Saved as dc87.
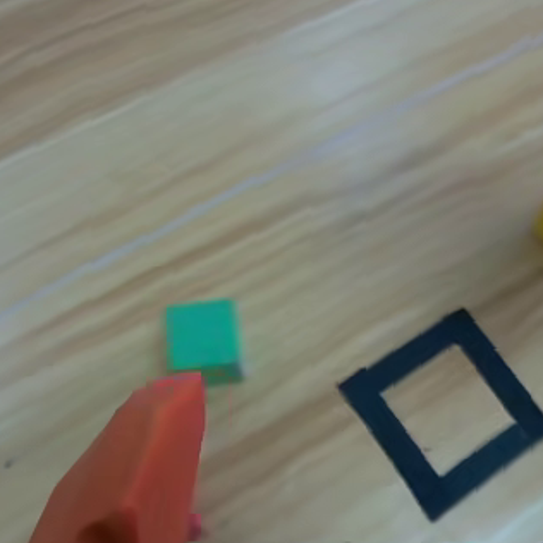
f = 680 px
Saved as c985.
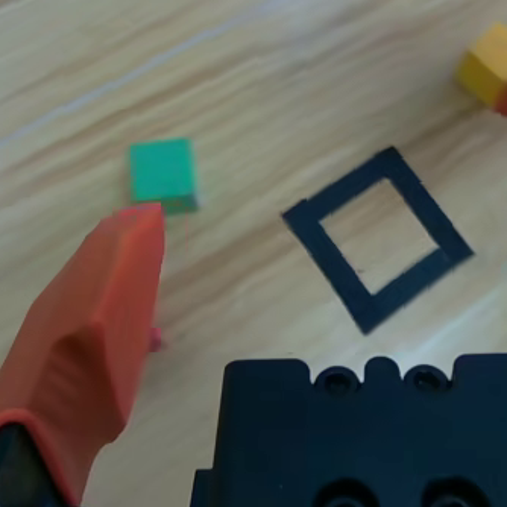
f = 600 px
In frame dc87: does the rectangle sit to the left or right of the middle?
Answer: right
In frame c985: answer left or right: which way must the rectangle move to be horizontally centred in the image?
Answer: left
